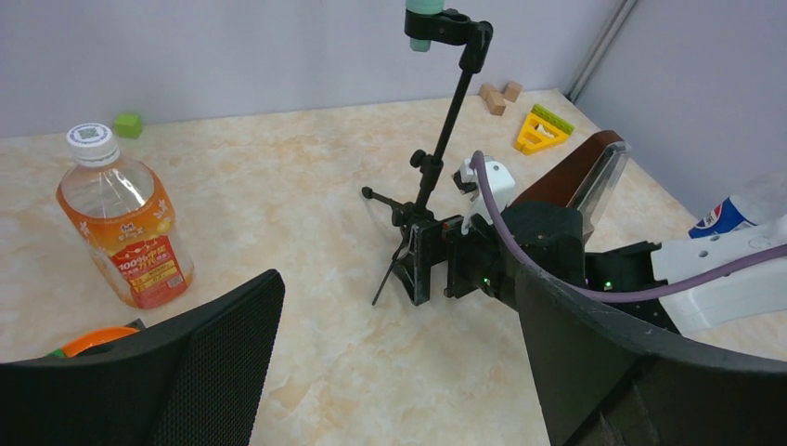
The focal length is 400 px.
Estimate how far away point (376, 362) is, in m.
0.45
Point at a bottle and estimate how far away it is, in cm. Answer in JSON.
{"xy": [113, 200], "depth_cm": 32.5}
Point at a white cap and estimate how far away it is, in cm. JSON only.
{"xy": [91, 139], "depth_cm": 30.0}
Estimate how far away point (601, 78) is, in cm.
92.9
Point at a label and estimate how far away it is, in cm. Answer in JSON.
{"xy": [129, 243], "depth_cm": 33.8}
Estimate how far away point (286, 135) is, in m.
0.66
